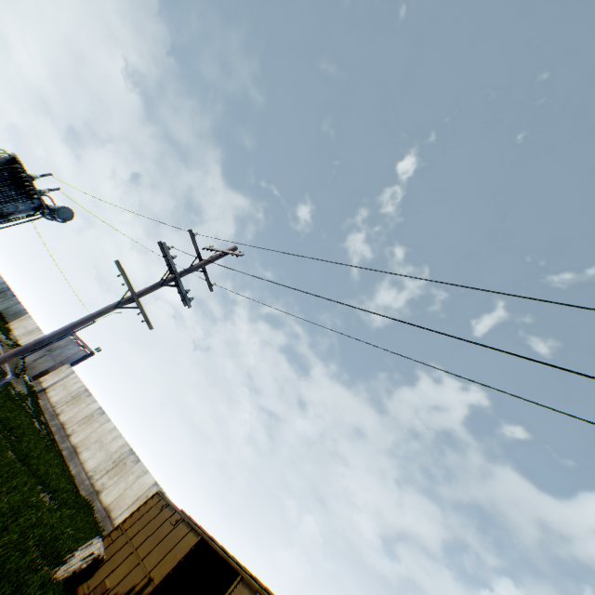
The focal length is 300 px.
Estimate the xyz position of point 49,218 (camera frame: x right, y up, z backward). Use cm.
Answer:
(-1473, 467, -1769)

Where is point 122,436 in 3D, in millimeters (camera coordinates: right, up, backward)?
(-13686, -10855, -23234)

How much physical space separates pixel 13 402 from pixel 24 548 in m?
15.0

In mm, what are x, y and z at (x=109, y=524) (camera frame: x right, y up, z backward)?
(-11183, -13502, -17672)

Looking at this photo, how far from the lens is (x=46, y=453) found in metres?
16.8

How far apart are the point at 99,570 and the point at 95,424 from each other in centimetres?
1773

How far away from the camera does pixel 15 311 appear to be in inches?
1831

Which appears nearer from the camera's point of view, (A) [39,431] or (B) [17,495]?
(B) [17,495]

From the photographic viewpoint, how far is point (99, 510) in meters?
18.5

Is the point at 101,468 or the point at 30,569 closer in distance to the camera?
the point at 30,569

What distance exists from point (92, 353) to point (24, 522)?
2967 centimetres

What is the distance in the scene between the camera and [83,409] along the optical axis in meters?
26.6

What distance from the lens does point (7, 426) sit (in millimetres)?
15172

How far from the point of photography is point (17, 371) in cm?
2539

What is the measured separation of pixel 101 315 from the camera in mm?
8203

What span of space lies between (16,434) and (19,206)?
451 inches

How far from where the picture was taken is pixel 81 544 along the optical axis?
473 inches

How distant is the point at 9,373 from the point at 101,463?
16.3 meters

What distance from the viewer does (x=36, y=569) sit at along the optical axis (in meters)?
8.41

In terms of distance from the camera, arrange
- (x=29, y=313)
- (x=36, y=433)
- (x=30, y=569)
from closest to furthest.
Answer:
(x=30, y=569), (x=36, y=433), (x=29, y=313)

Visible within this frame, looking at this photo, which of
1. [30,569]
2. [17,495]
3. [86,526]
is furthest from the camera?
[86,526]

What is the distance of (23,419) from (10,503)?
419 inches
